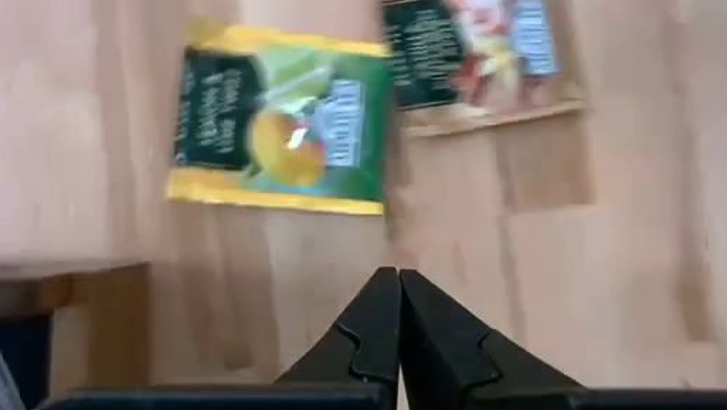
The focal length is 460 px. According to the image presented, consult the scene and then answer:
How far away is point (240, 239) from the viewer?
0.537ft

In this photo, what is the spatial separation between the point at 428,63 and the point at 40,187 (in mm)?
144

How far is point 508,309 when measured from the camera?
175 millimetres

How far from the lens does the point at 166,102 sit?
16.4 centimetres

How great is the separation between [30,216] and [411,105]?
5.46 inches

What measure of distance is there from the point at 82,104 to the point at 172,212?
0.159 feet

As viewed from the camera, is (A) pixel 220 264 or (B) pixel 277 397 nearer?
(B) pixel 277 397

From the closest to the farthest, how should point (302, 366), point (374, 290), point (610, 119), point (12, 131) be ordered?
1. point (302, 366)
2. point (374, 290)
3. point (12, 131)
4. point (610, 119)

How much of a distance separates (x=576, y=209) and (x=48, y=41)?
0.204m

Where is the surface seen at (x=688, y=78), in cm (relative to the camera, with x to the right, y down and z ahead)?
(13.7, -5.3, 19.3)

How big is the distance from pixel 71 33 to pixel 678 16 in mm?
239

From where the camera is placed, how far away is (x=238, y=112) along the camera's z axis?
163 millimetres

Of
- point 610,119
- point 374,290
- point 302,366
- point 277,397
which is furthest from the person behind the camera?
point 610,119

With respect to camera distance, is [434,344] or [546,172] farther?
[546,172]

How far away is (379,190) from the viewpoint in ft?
0.552

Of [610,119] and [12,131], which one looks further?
[610,119]

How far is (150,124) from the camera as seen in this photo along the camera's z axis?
16.2 centimetres

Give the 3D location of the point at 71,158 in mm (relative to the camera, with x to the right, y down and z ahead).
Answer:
(-101, -16, 158)

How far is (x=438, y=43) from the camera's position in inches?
6.87

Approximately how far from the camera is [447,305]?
0.278 ft

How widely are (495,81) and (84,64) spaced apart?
0.490 ft

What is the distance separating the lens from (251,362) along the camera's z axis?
161mm

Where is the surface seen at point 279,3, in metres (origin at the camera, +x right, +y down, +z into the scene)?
(-0.031, -0.075, 0.171)
